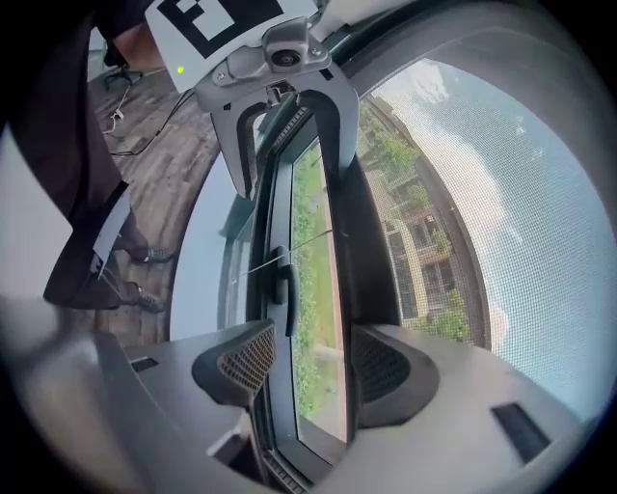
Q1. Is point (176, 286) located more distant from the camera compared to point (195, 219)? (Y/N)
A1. N.

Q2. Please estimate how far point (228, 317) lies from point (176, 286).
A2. About 419 millimetres.

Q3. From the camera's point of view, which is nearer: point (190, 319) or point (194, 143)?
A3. Point (190, 319).

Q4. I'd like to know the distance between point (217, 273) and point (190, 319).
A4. About 377 millimetres.

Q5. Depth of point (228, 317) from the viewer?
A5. About 906 millimetres.

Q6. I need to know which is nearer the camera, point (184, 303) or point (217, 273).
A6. Point (184, 303).

